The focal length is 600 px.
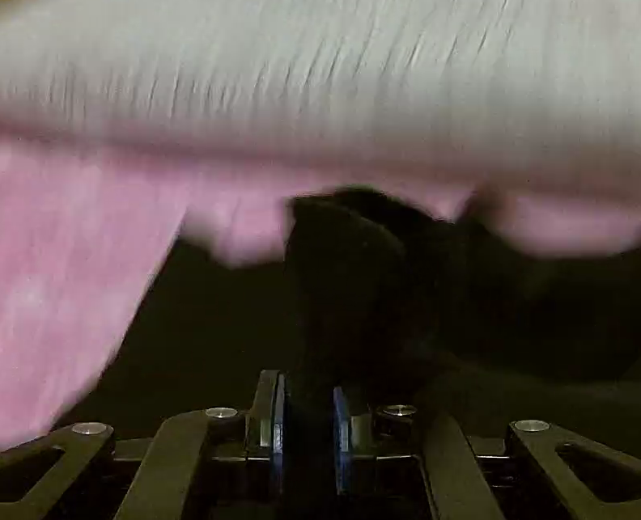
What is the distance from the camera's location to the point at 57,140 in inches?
24.64

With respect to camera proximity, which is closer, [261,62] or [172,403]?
[172,403]

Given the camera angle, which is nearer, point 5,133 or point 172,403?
point 172,403

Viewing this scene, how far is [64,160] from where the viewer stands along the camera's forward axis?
23.15 inches

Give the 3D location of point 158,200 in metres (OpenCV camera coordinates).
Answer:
(-0.138, -0.050, 0.488)

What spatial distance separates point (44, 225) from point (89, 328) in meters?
0.166

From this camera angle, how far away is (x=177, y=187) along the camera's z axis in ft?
1.660

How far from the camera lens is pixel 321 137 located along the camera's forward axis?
0.488 meters

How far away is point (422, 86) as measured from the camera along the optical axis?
1.440ft

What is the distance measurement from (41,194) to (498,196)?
420 millimetres

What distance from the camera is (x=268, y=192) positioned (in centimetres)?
47.7

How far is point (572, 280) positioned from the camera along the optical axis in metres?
0.314

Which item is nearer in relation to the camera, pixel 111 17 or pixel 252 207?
pixel 252 207

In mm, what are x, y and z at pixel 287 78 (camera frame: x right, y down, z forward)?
(-27, -155, 487)

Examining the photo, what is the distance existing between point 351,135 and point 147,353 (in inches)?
9.99

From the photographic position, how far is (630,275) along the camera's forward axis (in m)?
0.314

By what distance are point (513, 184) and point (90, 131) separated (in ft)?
1.430
